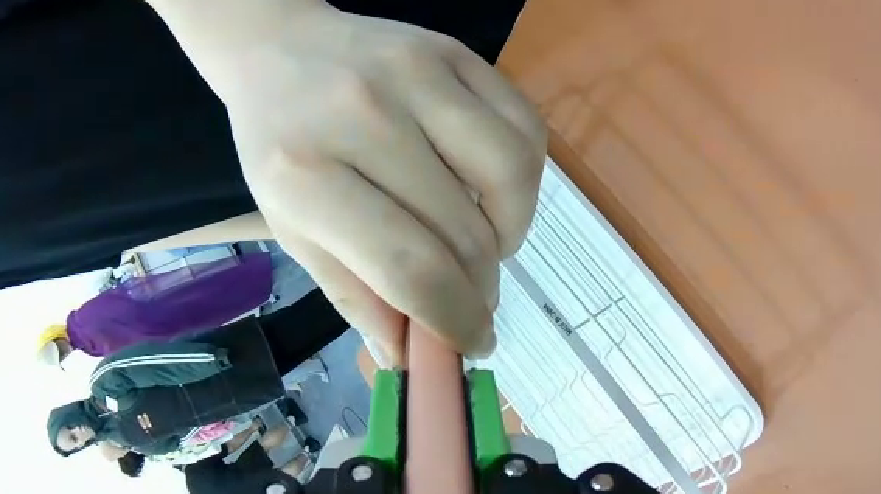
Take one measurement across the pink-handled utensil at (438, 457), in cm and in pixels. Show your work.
Actual size ≈ 1.4 cm
Edges: (406, 457), (470, 457)
Size in pixels = 470 - 406 = 64 px
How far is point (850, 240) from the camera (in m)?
0.348
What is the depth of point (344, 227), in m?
0.172
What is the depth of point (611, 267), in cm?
52.3
